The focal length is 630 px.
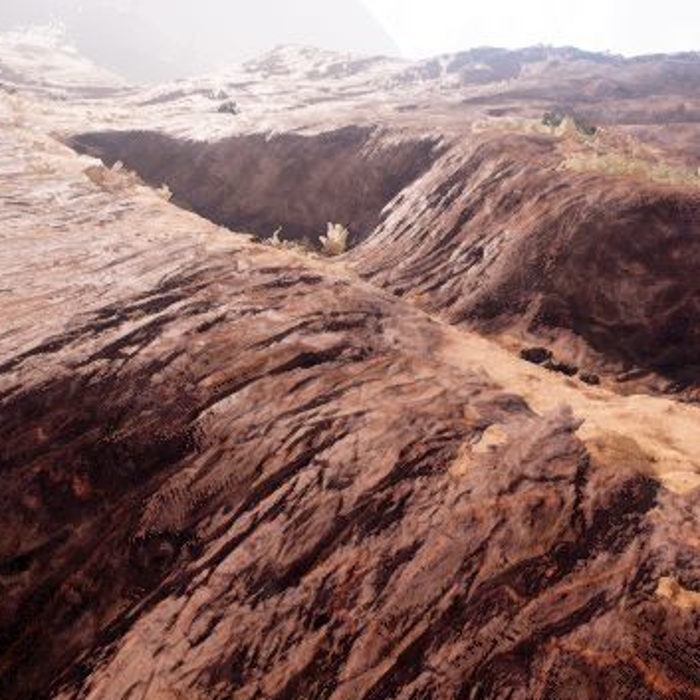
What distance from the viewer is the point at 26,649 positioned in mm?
3413

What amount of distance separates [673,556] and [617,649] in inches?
18.3

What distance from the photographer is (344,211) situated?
1301 centimetres

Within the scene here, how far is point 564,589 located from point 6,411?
359 centimetres

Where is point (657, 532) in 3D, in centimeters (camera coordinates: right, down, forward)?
(129, 74, 273)

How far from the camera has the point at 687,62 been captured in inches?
1134

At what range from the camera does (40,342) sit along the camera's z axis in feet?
16.1

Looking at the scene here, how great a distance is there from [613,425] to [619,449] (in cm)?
31

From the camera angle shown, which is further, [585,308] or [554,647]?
[585,308]

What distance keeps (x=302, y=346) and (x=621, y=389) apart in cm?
367

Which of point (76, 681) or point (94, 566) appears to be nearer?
point (76, 681)

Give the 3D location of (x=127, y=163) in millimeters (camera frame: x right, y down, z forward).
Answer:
(-5445, -4674, 15393)

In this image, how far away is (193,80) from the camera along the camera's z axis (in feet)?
121

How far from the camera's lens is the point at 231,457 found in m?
3.75

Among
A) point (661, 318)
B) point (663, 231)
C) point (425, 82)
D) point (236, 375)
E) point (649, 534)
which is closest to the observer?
point (649, 534)

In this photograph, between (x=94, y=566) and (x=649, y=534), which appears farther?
(x=94, y=566)

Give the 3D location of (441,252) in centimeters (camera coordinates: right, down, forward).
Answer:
(138, -150, 933)

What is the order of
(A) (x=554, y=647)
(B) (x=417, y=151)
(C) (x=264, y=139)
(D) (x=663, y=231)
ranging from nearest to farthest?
(A) (x=554, y=647) → (D) (x=663, y=231) → (B) (x=417, y=151) → (C) (x=264, y=139)

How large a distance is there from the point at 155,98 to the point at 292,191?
81.0ft

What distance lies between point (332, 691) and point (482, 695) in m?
0.57

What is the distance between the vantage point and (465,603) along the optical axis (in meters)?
2.68

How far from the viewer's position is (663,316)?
23.9 ft

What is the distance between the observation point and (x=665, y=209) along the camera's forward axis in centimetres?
811
